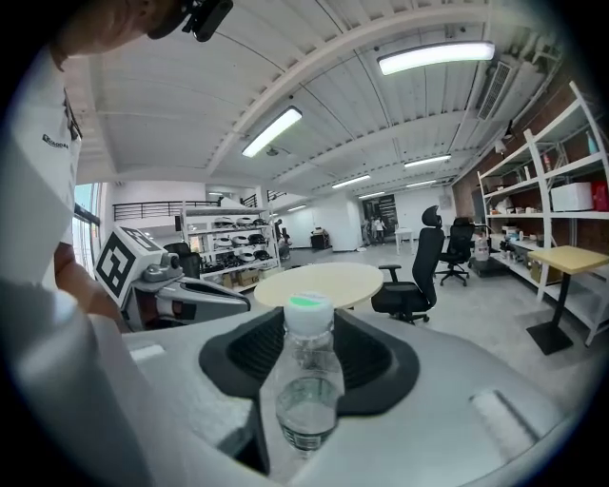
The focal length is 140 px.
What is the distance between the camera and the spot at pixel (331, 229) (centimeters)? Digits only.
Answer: 566.4
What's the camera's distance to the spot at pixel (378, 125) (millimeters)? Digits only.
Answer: 1953
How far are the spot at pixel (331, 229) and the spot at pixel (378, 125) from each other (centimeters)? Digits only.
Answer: 402.6
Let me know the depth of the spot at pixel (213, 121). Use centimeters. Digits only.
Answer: 139.3
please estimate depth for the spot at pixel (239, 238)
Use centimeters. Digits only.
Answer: 277.6
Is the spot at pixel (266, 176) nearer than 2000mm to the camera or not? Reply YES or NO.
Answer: NO
